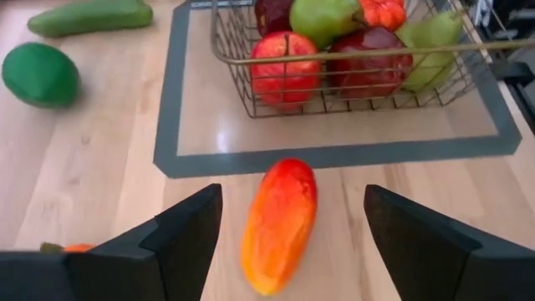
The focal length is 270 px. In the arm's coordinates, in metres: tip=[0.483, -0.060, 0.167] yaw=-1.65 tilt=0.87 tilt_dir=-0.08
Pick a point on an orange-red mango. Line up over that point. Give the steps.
Orange-red mango: pixel (277, 225)
Going straight down, the gripper lands at: (283, 250)
Offset right in the image ≈ -0.003 m
Offset up in the image ≈ 0.018 m
Image right, in the arm's axes = (cos(yaw), sin(yaw)) = (cos(-1.65), sin(-1.65)) = (-0.079, -0.997)
Image up, in the arm's axes = (-sin(yaw), cos(yaw)) = (0.997, -0.079)
Move = offset right * image right + offset up * image up = -0.003 * (-0.079, -0.997) + 0.018 * (0.997, -0.079) = (0.018, 0.002) m
New position = tip + move = (0.483, -0.060) + (0.018, 0.002) = (0.501, -0.058) m
Length of the move = sqrt(0.018^2 + 0.002^2) = 0.018 m
Lined up already (within 0.02 m)? 0.018 < 0.02, so yes
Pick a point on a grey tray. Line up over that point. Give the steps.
Grey tray: pixel (171, 125)
Going straight down, the gripper lands at: (283, 250)
Offset right in the image ≈ -0.126 m
Offset up in the image ≈ 0.148 m
Image right, in the arm's axes = (cos(yaw), sin(yaw)) = (cos(-1.65), sin(-1.65)) = (-0.079, -0.997)
Image up, in the arm's axes = (-sin(yaw), cos(yaw)) = (0.997, -0.079)
Move = offset right * image right + offset up * image up = -0.126 * (-0.079, -0.997) + 0.148 * (0.997, -0.079) = (0.158, 0.114) m
New position = tip + move = (0.483, -0.060) + (0.158, 0.114) = (0.641, 0.054) m
Length of the move = sqrt(0.158^2 + 0.114^2) = 0.195 m
Lined up already (within 0.02 m)? 0.195 >= 0.02, so no
